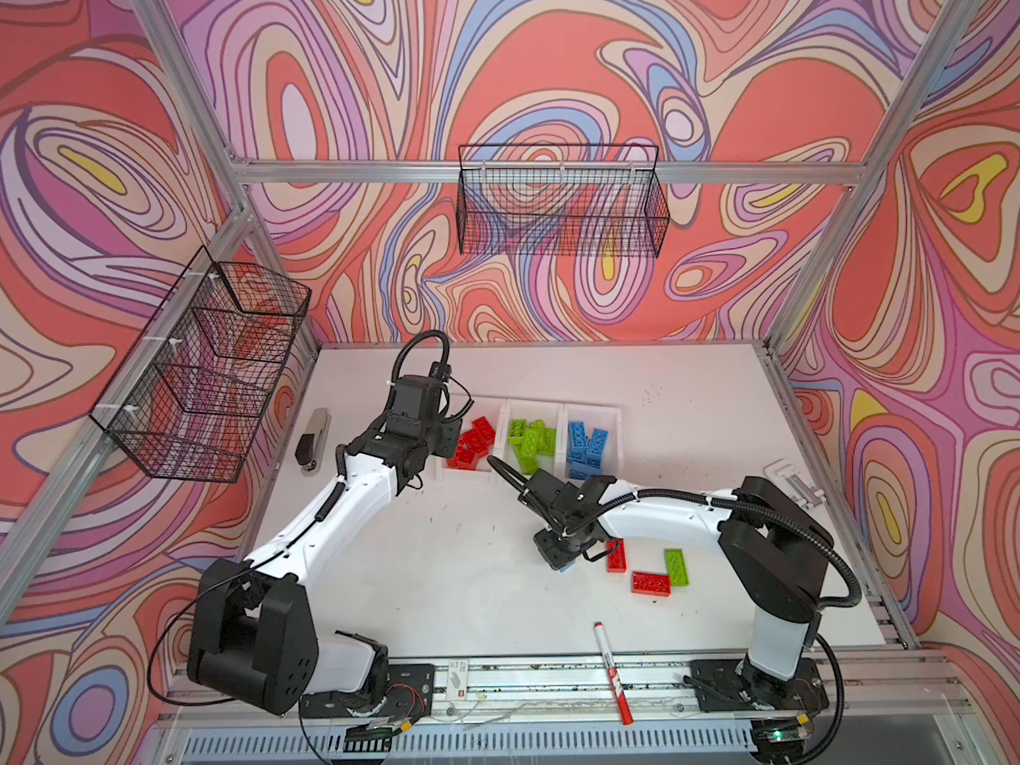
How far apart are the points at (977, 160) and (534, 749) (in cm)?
108.5
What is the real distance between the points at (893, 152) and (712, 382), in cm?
55.6
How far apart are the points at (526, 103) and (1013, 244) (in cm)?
76.3
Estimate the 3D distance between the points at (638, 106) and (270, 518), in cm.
104.5
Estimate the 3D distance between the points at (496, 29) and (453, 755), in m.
1.115
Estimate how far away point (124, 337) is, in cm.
67.1
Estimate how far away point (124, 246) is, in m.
0.698
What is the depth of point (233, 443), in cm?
74.6
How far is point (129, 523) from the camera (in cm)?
68.9
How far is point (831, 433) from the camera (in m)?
1.057
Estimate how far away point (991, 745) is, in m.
0.708
